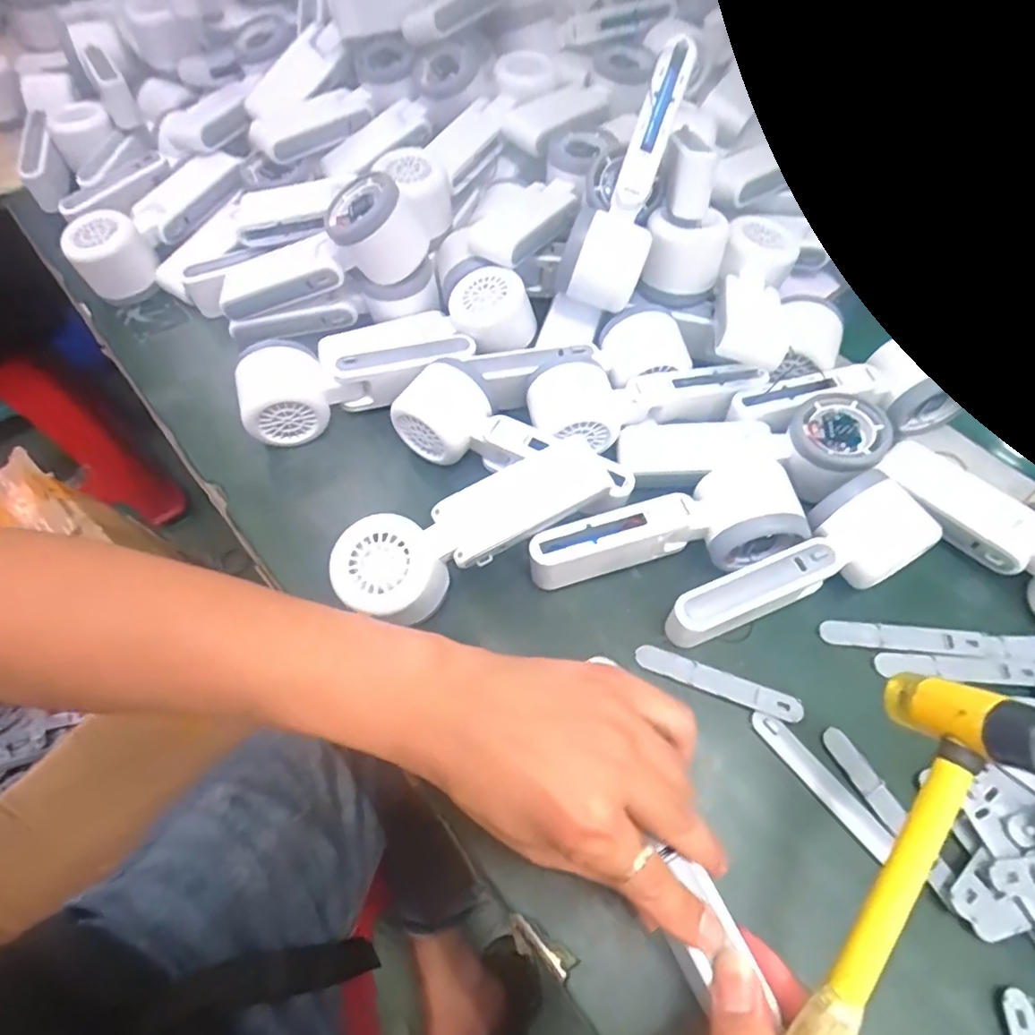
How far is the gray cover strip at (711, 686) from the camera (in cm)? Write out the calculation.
Edges: (634, 653), (803, 714)
True span ≈ 10.4 cm
Apparent span = √((803 - 634)² + (714 - 653)²) = 180 px
Focal length ≈ 600 px
Depth = focal length × true span / apparent span = 600 × 10.4 / 180 = 34.7 cm
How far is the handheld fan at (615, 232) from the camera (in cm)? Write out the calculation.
Edges: (687, 36), (584, 304)
True span ≈ 19.3 cm
Apparent span = √((687 - 584)² + (304 - 36)²) = 287 px
Depth = focal length × true span / apparent span = 600 × 19.3 / 287 = 40.3 cm
